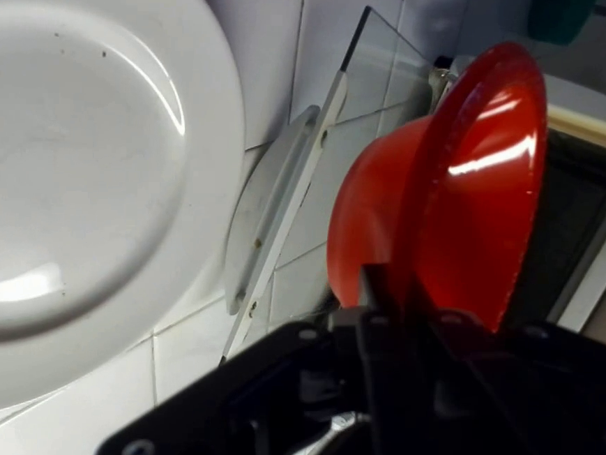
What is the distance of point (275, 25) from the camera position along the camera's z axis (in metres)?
0.288

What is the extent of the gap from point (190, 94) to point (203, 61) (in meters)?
0.017

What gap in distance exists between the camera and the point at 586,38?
78.7cm

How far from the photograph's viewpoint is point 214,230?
29.1 cm

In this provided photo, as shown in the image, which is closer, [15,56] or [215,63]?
[15,56]

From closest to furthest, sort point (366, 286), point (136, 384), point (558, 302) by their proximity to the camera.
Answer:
point (366, 286) → point (136, 384) → point (558, 302)

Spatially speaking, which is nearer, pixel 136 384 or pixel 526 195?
pixel 526 195

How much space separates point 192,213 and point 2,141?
0.102 meters

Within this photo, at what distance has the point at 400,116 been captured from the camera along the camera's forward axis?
447 mm

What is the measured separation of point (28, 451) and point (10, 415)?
0.116 ft

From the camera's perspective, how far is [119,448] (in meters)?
0.084

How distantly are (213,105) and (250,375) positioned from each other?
0.178 metres

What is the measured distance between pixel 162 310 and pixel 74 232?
0.072m

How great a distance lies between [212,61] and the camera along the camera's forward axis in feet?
0.781

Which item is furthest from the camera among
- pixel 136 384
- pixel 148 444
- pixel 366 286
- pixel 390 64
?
pixel 390 64

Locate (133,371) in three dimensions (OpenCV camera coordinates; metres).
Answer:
(-0.110, 0.093, 0.328)

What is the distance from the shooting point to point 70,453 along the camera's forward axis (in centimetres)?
31.7

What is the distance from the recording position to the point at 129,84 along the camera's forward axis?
22.4cm

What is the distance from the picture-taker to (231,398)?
0.317 ft

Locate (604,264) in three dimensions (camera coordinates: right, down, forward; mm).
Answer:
(218, 27, 372)

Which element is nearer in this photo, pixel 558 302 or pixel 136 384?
pixel 136 384

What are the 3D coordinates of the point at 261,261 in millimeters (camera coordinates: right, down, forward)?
(-26, 21, 322)

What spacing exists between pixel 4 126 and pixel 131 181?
6.4 cm
